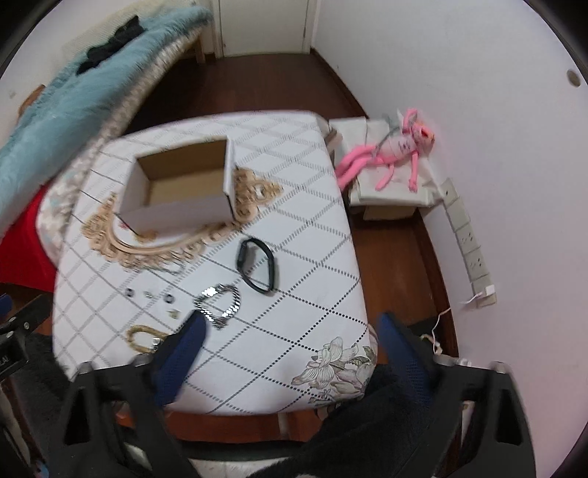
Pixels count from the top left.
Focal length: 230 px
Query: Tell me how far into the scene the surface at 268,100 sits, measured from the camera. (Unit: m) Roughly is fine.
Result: 1.18 metres
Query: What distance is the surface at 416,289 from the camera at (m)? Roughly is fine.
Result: 0.77 metres
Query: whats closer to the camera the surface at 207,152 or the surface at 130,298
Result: the surface at 130,298
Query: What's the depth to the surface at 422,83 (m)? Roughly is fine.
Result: 0.57 metres
